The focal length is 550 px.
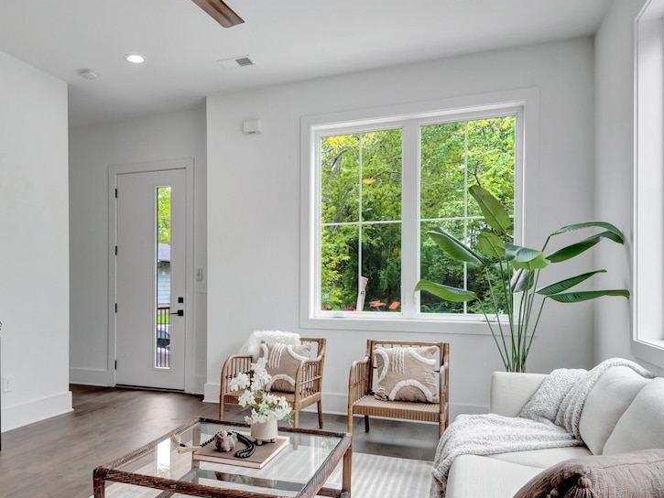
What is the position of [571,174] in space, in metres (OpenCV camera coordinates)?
(1.72, -0.53, 4.33)

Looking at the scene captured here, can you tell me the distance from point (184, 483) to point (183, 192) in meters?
4.02

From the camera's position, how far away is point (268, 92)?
501 cm

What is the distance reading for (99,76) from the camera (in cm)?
449

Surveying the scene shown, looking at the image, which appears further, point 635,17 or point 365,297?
point 365,297

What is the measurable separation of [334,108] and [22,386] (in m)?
3.46

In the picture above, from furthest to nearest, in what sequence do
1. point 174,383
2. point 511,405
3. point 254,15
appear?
1. point 174,383
2. point 254,15
3. point 511,405

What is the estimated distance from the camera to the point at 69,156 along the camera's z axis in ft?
19.2

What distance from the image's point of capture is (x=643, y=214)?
3.27m

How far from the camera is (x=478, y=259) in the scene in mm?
3857

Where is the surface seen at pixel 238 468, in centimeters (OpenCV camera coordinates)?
(-40, 93, 223)

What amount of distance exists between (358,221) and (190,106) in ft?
6.94

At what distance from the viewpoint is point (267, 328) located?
484 cm

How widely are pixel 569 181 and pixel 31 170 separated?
414cm

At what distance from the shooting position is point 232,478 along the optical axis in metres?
2.14

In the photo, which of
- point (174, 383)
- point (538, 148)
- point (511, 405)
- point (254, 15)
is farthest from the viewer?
point (174, 383)

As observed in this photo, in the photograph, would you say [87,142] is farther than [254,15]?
Yes

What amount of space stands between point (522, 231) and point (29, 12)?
382cm

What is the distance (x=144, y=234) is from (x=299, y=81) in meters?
2.23

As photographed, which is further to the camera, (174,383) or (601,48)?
(174,383)

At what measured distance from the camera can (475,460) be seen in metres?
2.31

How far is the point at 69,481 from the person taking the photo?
2.84m

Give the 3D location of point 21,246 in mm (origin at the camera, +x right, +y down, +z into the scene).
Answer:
(-2457, -23, 4042)
